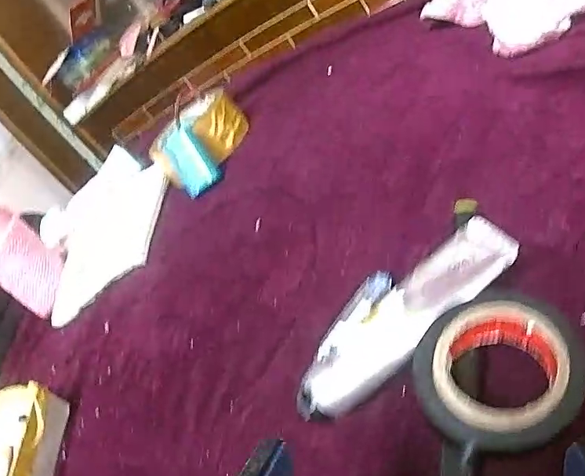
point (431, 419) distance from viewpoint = 141 mm
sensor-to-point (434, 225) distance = 248 mm
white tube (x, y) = (412, 318)
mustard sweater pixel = not visible
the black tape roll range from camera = 166 mm
